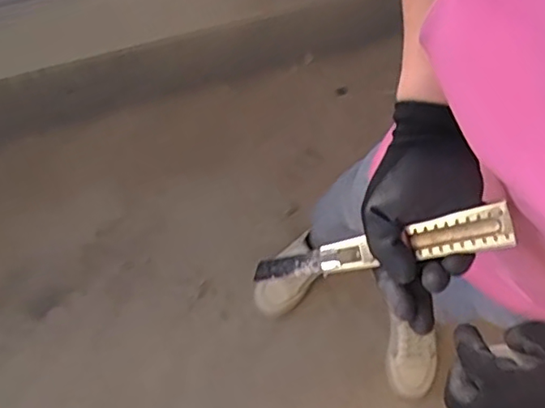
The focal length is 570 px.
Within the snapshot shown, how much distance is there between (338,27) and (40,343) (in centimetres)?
94.9

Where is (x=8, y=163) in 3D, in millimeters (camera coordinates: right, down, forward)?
(-584, -91, 1265)

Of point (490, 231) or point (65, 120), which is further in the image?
point (65, 120)

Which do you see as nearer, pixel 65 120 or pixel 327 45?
pixel 65 120

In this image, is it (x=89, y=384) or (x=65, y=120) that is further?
(x=65, y=120)

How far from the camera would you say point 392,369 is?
3.689ft

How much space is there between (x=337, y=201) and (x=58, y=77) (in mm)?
603

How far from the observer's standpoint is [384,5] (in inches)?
53.13

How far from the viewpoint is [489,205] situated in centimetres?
40.2

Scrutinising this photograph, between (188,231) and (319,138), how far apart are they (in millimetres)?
383

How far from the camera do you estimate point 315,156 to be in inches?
52.91

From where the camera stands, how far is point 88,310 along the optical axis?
3.902ft

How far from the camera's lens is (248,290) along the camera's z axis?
1.213 m

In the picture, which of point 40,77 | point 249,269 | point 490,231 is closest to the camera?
point 490,231

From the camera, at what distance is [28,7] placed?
3.658 ft

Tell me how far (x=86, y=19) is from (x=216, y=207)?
47.9cm

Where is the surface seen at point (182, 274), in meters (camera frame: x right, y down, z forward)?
(-0.193, 0.150, 1.223)

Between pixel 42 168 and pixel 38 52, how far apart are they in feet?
0.845

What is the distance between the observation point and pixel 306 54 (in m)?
1.372

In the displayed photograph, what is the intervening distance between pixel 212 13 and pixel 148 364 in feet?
2.349

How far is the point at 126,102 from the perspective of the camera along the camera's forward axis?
1249mm

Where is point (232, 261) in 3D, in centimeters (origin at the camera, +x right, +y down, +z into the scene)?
(-8.7, 12.4, 123.8)

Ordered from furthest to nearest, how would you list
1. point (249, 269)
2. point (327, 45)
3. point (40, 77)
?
1. point (327, 45)
2. point (249, 269)
3. point (40, 77)
